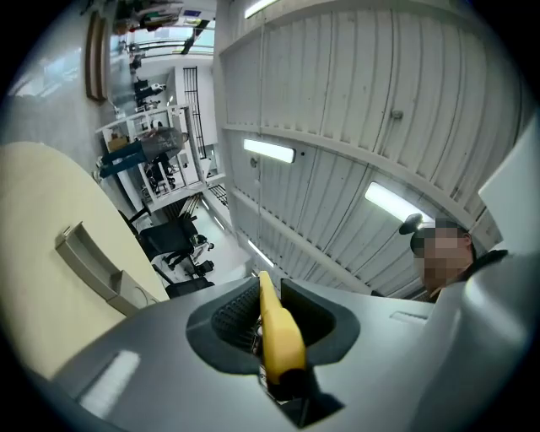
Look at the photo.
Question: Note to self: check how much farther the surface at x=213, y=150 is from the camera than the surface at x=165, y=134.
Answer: 21.8 feet

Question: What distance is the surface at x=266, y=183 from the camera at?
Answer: 9.4 feet

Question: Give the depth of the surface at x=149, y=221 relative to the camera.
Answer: 7.8 feet

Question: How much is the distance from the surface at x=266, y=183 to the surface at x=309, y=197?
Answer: 3.7 feet

